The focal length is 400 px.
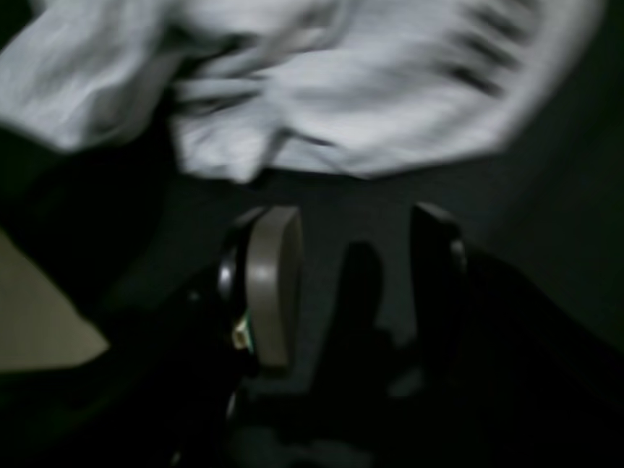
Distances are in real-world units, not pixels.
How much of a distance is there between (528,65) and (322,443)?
7.93 inches

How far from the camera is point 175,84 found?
22.4 centimetres

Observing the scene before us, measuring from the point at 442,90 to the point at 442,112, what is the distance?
0.034 ft

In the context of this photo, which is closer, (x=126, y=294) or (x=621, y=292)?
(x=621, y=292)

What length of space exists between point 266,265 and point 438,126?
0.14 meters

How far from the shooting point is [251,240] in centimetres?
8.8

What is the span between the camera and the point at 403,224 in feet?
0.62

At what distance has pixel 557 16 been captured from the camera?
0.19 m

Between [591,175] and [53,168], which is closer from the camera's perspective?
[591,175]

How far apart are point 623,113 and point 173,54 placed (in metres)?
0.23

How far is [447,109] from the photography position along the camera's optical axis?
0.18m

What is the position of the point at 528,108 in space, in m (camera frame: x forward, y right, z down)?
(0.184, 0.105, -0.061)

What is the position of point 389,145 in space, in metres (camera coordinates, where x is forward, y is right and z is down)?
(0.189, 0.038, -0.042)

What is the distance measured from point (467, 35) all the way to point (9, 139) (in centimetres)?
27.0

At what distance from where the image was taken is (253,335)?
8.7 cm

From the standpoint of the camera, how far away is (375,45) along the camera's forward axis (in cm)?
18.2

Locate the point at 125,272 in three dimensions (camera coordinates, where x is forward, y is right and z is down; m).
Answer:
(0.222, -0.099, 0.021)

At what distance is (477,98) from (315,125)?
0.08 metres

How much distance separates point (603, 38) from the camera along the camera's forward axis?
0.18 m

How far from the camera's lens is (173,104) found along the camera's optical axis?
228 mm
